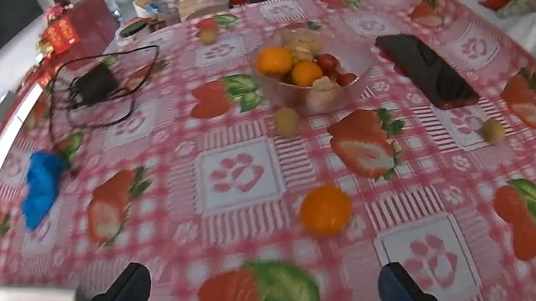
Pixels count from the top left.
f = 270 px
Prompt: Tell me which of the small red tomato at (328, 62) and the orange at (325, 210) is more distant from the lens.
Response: small red tomato

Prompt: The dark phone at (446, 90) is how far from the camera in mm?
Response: 248

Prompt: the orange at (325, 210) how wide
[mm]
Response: 35

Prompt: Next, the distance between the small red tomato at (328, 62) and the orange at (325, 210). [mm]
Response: 166

